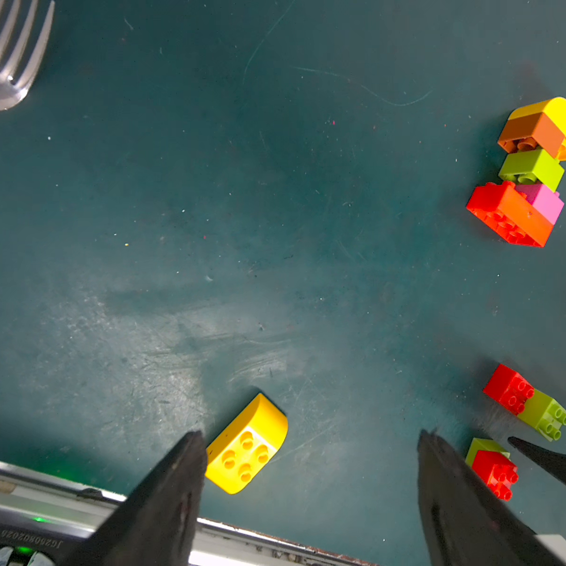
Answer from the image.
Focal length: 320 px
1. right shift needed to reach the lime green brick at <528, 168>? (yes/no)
yes
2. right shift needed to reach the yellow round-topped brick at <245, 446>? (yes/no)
no
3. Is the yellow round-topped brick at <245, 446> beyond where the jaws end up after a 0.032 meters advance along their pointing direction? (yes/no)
yes
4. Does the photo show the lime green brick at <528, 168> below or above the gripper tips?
above
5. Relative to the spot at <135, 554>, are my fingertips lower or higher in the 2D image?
higher
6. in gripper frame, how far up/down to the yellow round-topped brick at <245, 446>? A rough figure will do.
down 0.11 meters
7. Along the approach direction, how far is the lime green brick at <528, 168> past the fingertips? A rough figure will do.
~0.19 meters
